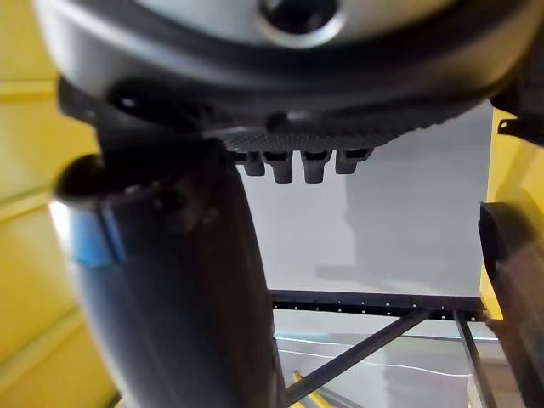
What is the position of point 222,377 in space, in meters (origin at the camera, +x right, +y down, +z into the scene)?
(-0.013, 0.040, 0.062)

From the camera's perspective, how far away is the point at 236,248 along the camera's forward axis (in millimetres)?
64

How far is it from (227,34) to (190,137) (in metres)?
0.025

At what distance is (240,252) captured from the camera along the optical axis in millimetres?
66

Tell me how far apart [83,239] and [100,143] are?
2.8cm

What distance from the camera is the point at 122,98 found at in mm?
60

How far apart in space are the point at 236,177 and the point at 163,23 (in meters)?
0.038

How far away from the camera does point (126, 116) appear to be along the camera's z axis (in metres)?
0.062

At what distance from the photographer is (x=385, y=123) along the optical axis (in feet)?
0.239

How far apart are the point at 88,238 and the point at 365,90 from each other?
66mm

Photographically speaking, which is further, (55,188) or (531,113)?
(531,113)

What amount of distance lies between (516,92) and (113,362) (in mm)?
271

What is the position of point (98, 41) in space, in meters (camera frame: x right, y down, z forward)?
(-0.037, -0.036, 0.053)

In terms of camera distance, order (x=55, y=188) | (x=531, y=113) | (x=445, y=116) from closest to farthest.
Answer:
(x=55, y=188) → (x=445, y=116) → (x=531, y=113)

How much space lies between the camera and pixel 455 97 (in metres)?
0.064

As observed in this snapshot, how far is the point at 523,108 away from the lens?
0.184 meters

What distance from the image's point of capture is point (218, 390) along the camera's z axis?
6.4cm

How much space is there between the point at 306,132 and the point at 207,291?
0.051m

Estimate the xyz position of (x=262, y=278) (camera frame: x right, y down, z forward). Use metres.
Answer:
(-0.005, 0.023, 0.089)

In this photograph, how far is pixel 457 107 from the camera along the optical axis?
2.68 inches

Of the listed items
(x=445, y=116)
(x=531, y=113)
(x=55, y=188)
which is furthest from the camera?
(x=531, y=113)

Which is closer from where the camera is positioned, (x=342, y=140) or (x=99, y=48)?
(x=99, y=48)

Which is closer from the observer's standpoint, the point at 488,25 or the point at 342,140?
the point at 488,25
